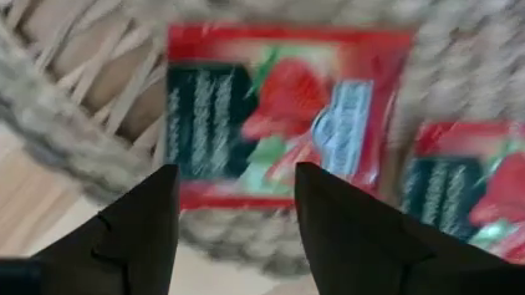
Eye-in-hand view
### How far forward until the jaws are level with the strawberry-red tea sachet at (281,90)?
(A) 0.021 metres (B) 0.031 metres
(B)

### How far does the strawberry-red tea sachet at (281,90) sit to either side of the jaws? Report lengths in metres.
right by 0.016 metres

